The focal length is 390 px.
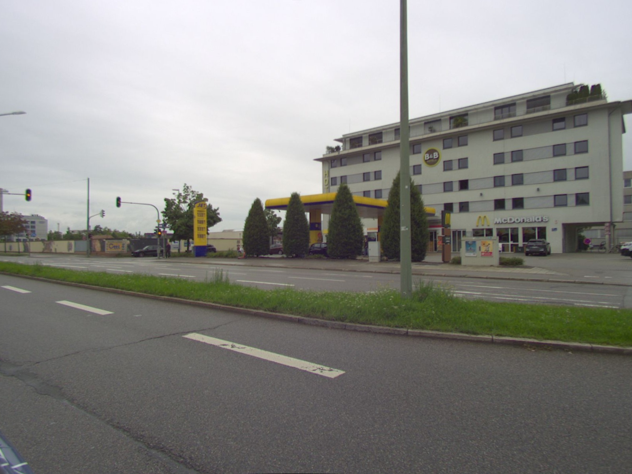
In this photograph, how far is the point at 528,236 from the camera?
46066 millimetres

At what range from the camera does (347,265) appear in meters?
28.7

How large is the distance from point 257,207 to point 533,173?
104ft

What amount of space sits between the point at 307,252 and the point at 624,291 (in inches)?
896

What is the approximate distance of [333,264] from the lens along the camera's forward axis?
96.1 feet

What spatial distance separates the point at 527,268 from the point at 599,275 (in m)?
3.56

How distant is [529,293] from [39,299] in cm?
1438

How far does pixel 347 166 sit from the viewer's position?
2421 inches

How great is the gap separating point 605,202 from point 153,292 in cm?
4644

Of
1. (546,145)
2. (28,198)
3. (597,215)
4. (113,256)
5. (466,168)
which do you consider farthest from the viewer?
(113,256)

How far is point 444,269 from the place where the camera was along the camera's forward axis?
907 inches

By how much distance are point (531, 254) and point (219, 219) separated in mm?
33848

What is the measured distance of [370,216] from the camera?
1766 inches

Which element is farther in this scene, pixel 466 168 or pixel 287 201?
pixel 466 168

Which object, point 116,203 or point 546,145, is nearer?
point 116,203

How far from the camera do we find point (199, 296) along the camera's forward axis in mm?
9086

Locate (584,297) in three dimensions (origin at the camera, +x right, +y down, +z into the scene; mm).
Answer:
(7477, 1635, 11336)

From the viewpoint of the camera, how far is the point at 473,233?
49.9 m

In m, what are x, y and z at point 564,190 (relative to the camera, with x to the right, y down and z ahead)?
(26.77, -4.85, 43.77)

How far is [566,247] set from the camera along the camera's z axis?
46.9 m

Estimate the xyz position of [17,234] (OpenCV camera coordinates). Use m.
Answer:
(-47.62, -0.35, 60.85)

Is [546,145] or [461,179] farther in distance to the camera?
[461,179]

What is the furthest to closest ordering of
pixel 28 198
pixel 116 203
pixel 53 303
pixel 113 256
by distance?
1. pixel 113 256
2. pixel 116 203
3. pixel 28 198
4. pixel 53 303
